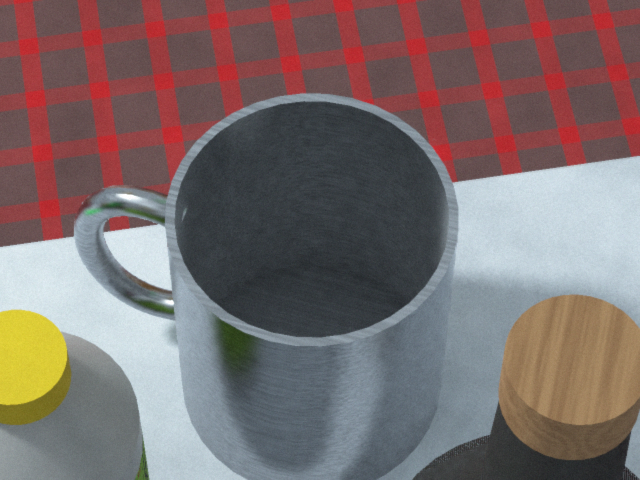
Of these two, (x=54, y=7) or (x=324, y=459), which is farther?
(x=54, y=7)

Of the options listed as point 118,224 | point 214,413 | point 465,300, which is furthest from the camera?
point 118,224

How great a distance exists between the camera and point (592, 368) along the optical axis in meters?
0.469

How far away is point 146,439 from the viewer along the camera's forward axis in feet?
2.597

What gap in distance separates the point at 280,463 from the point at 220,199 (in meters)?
0.090

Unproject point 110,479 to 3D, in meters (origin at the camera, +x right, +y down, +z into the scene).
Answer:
(-0.061, 0.070, 0.670)

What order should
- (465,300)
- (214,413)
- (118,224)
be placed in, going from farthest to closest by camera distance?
(118,224) > (465,300) > (214,413)

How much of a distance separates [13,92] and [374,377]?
1225mm

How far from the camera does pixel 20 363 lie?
0.641 meters

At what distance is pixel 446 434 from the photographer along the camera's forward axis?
79.3 cm

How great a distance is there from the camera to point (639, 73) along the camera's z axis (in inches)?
75.16

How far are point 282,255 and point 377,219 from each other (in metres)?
0.047

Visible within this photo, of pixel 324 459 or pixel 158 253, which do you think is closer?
pixel 324 459

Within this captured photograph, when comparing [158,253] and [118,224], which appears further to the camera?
[118,224]

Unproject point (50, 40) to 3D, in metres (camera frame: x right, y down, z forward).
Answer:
(-0.226, -0.167, 1.924)

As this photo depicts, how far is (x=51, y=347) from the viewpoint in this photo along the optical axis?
644 millimetres

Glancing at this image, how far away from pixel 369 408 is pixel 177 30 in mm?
1227

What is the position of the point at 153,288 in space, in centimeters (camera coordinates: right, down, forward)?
(-5.7, 1.7, 78.7)

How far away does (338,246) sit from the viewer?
0.808 m

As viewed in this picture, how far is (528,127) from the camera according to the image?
1882 millimetres

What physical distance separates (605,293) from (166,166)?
3.504 feet

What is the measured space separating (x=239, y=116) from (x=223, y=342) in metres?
0.075

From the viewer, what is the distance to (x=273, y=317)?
2.661ft
